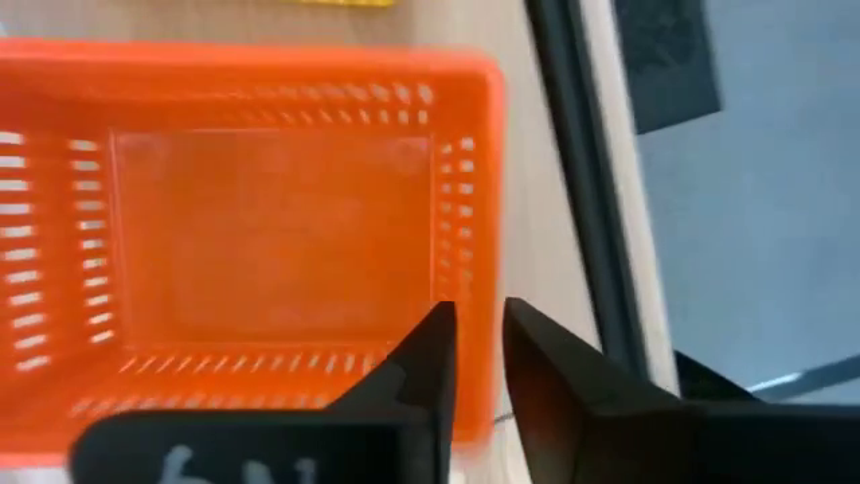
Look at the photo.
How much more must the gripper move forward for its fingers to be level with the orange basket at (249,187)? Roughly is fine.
Still 3 in.
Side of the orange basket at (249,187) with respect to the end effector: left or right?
Left, that's it.
